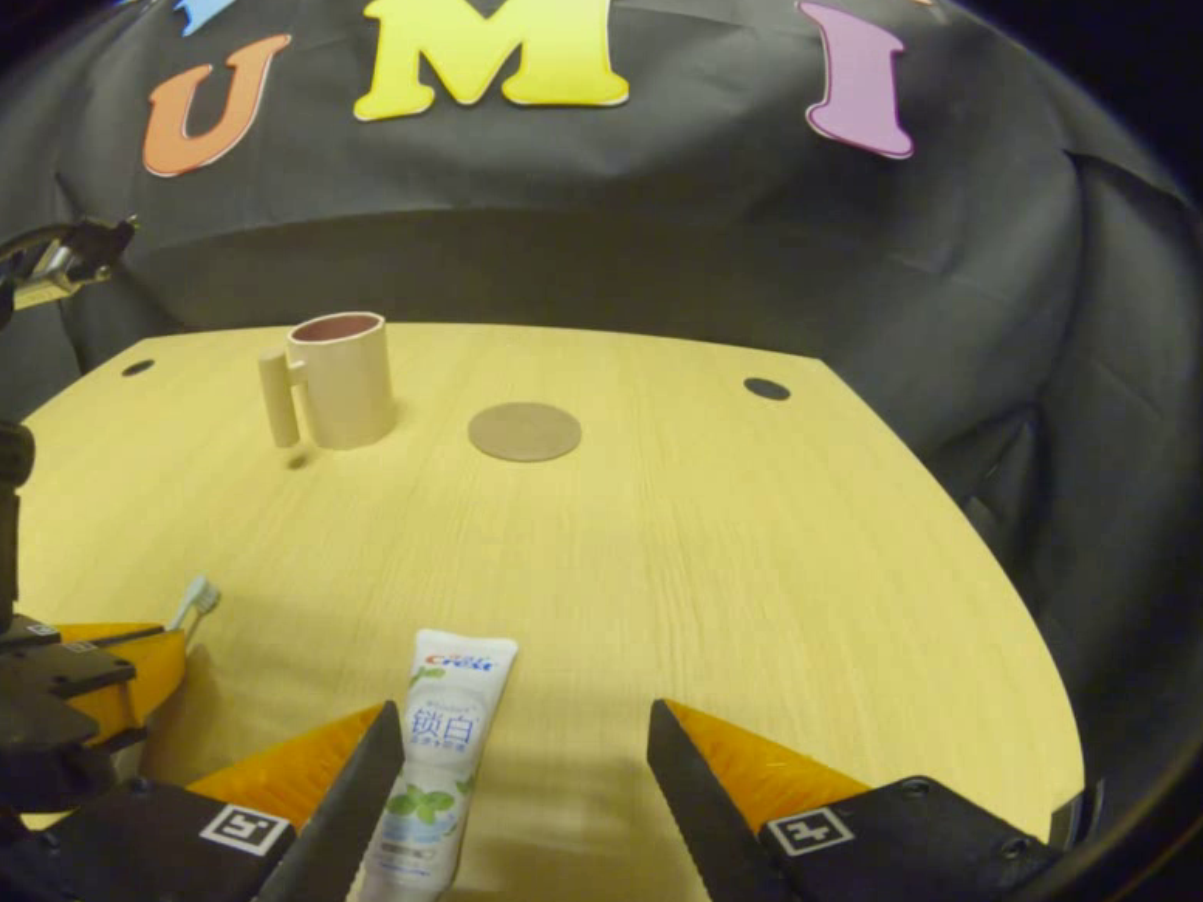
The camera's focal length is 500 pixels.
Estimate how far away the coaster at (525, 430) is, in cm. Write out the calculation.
Physical size ≈ 8.9 cm
Edges: (468, 433), (581, 433)
Size in the image = 581 - 468 = 113 px
Distance from the camera = focal length × physical size / size in the image = 500 × 8.9 / 113 = 39.4 cm
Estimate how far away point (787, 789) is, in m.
0.084
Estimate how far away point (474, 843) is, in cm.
14.7
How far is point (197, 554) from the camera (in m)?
0.264
